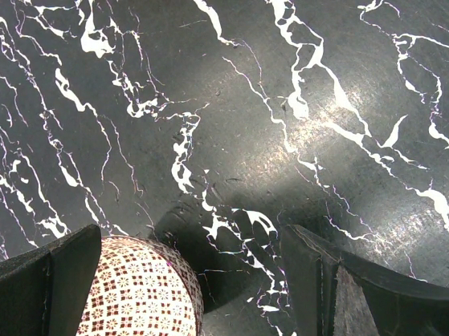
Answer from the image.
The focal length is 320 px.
Operator: Which way must you shift to be aligned with the lattice bowl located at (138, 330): left or right?
Robot: For the lattice bowl, it's left.
